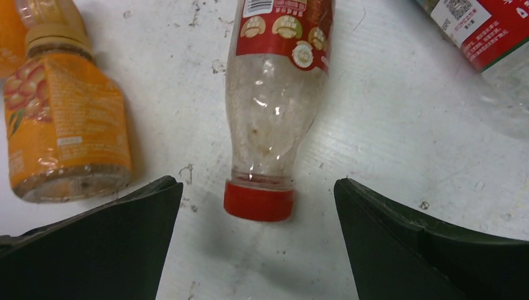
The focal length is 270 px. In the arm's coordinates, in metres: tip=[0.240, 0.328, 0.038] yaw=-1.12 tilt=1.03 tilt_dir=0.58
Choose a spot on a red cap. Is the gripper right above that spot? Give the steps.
Red cap: pixel (259, 201)
Where the gripper would land: (257, 182)
Gap right in the picture: about 0.003 m
Gap up in the picture: about -0.010 m
Picture right, in the arm's axes = (cos(yaw), sin(yaw)) = (cos(-1.12), sin(-1.12)) = (0.436, -0.900)
Picture up, in the arm's axes = (-sin(yaw), cos(yaw)) = (0.900, 0.436)
Move = gap right * picture right + gap up * picture up = 0.003 * (0.436, -0.900) + (-0.010) * (0.900, 0.436) = (-0.008, -0.007) m
Goal = tip + move = (0.240, 0.328) + (-0.008, -0.007) = (0.232, 0.321) m
Length of the move = sqrt((-0.008)^2 + (-0.007)^2) = 0.011 m
Lined up (within 0.02 m)? 0.011 < 0.02, so yes
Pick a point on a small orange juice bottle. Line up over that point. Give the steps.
Small orange juice bottle: pixel (62, 134)
Where the gripper would land: (257, 182)
Gap right in the picture: about -0.104 m
Gap up in the picture: about 0.026 m
Picture right, in the arm's axes = (cos(yaw), sin(yaw)) = (cos(-1.12), sin(-1.12)) = (0.436, -0.900)
Picture up, in the arm's axes = (-sin(yaw), cos(yaw)) = (0.900, 0.436)
Move = gap right * picture right + gap up * picture up = -0.104 * (0.436, -0.900) + 0.026 * (0.900, 0.436) = (-0.022, 0.105) m
Goal = tip + move = (0.240, 0.328) + (-0.022, 0.105) = (0.218, 0.433) m
Length of the move = sqrt((-0.022)^2 + 0.105^2) = 0.107 m
Lined up before the move (within 0.02 m)? 0.107 >= 0.02, so no
